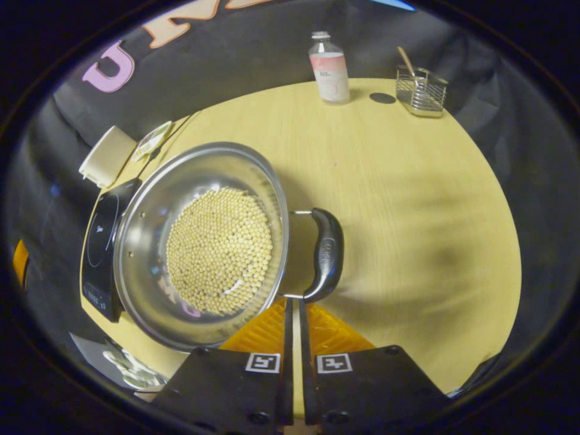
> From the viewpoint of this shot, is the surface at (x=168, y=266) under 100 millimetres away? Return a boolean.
False
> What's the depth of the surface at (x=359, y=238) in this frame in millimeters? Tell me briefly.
The surface at (x=359, y=238) is at a depth of 203 millimetres.
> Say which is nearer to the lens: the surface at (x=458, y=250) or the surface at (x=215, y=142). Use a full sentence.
Checking the surface at (x=458, y=250) against the surface at (x=215, y=142), the one with less depth is the surface at (x=458, y=250).
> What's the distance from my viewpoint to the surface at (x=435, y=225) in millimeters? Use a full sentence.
By my estimate, the surface at (x=435, y=225) is 181 millimetres from the camera.
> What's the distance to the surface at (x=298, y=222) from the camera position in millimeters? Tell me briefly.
The scene depth at the surface at (x=298, y=222) is 232 millimetres.
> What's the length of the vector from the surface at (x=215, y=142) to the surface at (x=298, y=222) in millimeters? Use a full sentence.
Going straight from the surface at (x=215, y=142) to the surface at (x=298, y=222) covers 157 millimetres.
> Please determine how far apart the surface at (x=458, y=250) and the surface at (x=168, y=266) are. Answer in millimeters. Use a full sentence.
From the surface at (x=458, y=250) to the surface at (x=168, y=266) it is 392 millimetres.
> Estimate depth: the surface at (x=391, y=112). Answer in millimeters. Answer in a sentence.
The distance from the camera to the surface at (x=391, y=112) comes out to 277 millimetres.
